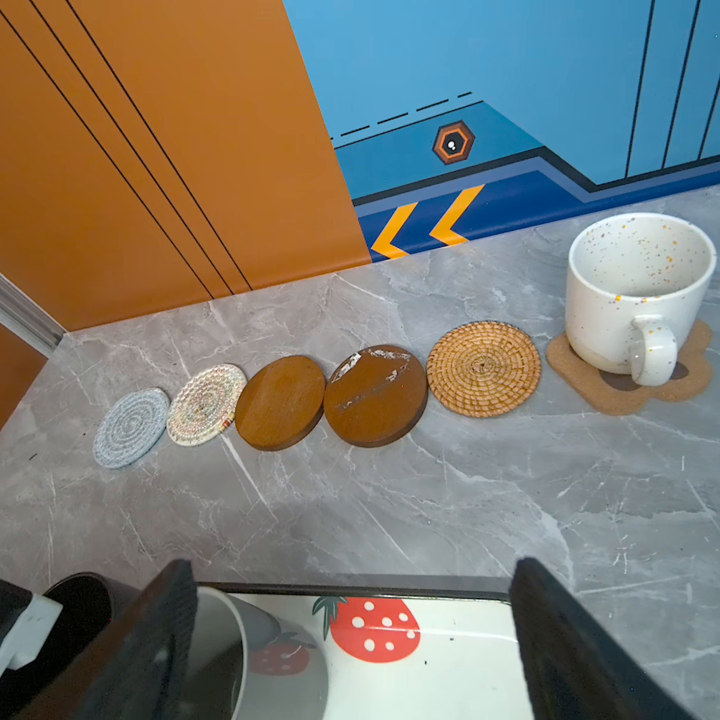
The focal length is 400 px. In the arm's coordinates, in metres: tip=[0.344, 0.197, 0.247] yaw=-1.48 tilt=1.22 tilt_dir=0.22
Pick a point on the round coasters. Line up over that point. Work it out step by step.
Round coasters: at (280, 402)
Spot straight below the gripper: (476, 678)
Error right in the image ≈ -0.163 m
Error up in the image ≈ 0.230 m
Image right, in the arm's axes = (cos(yaw), sin(yaw)) = (cos(-1.48), sin(-1.48)) = (0.091, -0.996)
Image up, in the arm's axes = (-sin(yaw), cos(yaw)) = (0.996, 0.091)
Move = error right × image right + error up × image up = -0.163 × (0.091, -0.996) + 0.230 × (0.996, 0.091) = (0.214, 0.183) m
Goal = tip + move = (0.344, 0.197) + (0.214, 0.183) = (0.558, 0.380) m
Length of the move = √(0.214² + 0.183²) = 0.282 m
Lined up already (within 0.02 m)? 0.282 ≥ 0.02, so no
